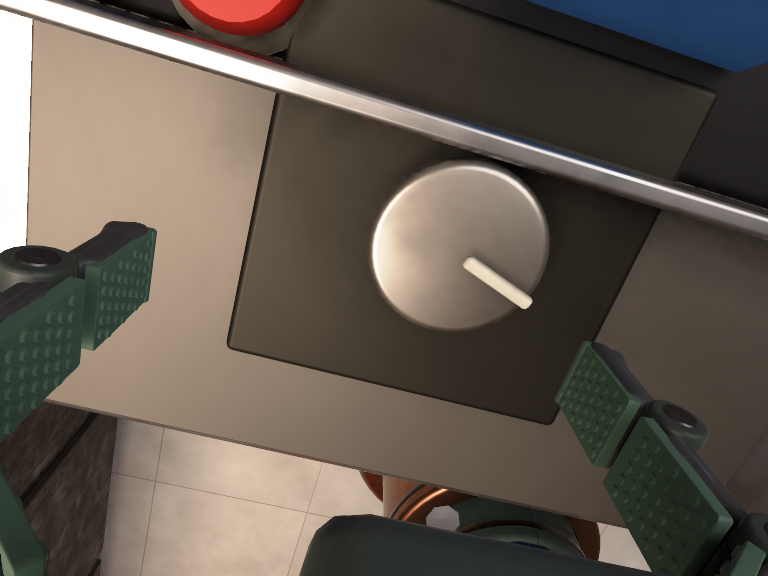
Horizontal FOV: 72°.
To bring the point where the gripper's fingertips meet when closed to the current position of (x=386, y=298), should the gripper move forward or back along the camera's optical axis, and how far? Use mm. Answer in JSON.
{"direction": "forward", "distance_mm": 55}

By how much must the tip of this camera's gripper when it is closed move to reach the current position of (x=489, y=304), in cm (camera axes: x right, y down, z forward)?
(4.9, -0.3, 5.6)

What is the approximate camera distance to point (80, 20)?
18.2 centimetres

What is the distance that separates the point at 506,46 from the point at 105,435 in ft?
4.309

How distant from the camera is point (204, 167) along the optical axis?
0.777ft

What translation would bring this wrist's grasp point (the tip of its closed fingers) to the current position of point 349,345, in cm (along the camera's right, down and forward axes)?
(-1.3, 1.9, 9.5)

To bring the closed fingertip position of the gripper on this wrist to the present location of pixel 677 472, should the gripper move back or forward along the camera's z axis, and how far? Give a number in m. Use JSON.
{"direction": "back", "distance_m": 0.050}

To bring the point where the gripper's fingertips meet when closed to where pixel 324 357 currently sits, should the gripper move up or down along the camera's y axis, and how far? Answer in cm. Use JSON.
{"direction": "down", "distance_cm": 2.5}

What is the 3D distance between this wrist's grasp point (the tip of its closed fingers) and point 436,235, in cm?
5.9

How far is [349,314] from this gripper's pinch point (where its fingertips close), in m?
0.089

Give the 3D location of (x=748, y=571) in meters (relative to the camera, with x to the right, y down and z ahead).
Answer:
(0.066, 0.051, 0.096)

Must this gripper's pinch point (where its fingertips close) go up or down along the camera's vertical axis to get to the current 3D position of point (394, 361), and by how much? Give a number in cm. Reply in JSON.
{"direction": "down", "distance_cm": 2.7}

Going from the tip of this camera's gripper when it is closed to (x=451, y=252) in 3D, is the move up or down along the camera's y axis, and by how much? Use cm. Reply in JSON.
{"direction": "up", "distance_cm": 2.5}

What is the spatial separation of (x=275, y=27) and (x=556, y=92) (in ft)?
0.379

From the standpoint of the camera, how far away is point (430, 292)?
0.225 metres

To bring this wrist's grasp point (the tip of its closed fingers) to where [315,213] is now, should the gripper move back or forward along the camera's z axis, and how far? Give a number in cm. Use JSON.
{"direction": "forward", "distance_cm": 6.8}

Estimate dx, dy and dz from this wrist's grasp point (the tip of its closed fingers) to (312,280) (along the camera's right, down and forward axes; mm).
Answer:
(-30, -14, 81)

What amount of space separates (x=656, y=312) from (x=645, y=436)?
152 millimetres

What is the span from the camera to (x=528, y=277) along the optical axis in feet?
0.731

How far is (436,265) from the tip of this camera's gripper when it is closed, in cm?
5.8
